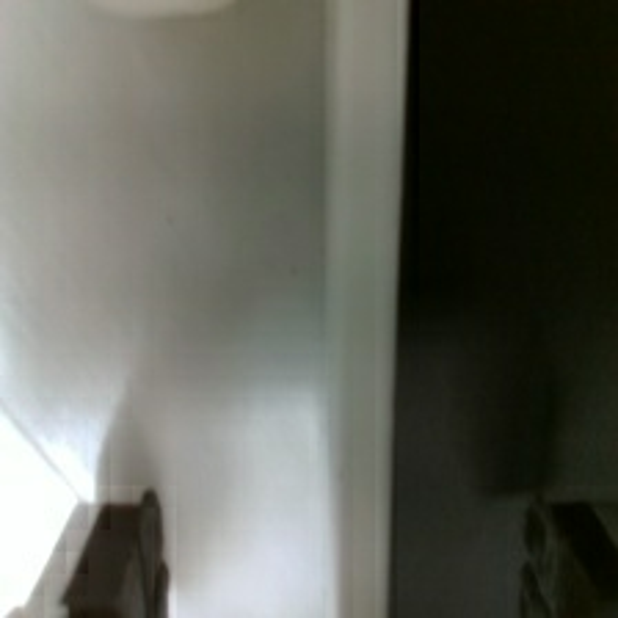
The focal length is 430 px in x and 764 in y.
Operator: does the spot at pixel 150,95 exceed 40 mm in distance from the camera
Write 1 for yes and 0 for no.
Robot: 1
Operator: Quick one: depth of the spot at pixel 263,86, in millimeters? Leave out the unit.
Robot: 76
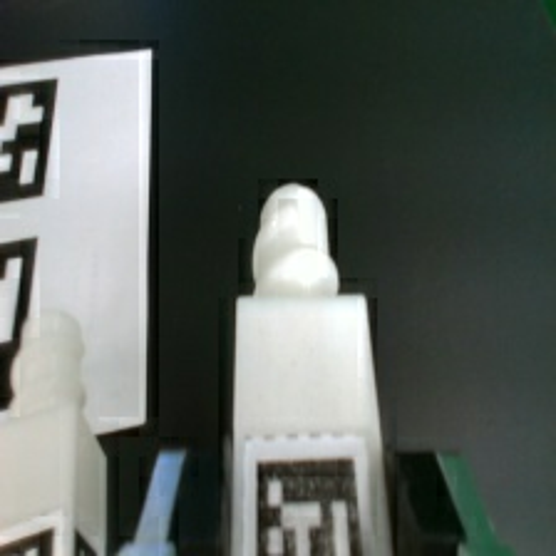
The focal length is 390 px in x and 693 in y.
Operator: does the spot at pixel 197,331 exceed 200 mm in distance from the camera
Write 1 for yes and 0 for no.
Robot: 0
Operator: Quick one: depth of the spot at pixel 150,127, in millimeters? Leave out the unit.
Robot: 203
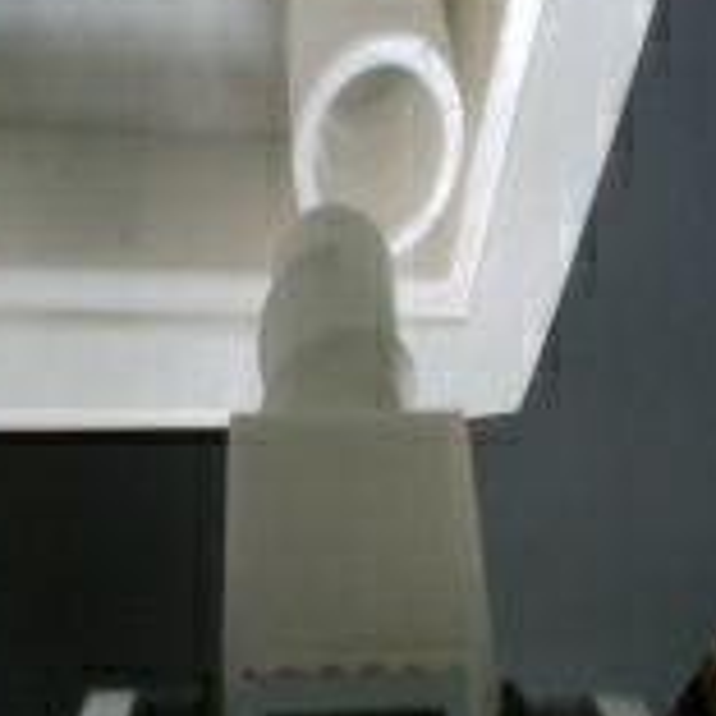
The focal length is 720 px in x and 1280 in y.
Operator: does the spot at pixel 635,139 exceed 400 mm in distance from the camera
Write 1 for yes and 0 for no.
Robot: 0
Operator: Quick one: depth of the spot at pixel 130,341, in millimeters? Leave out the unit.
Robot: 153
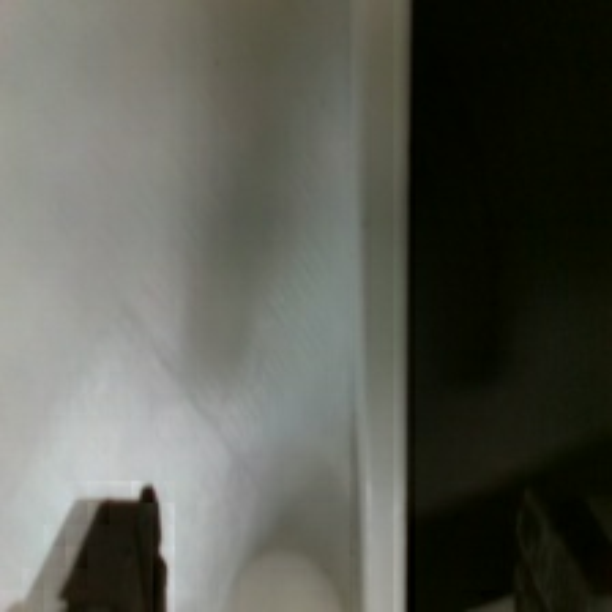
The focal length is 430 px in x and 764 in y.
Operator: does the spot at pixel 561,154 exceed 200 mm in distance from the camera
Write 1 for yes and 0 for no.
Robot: 0
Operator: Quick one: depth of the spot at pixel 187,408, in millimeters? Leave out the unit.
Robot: 108
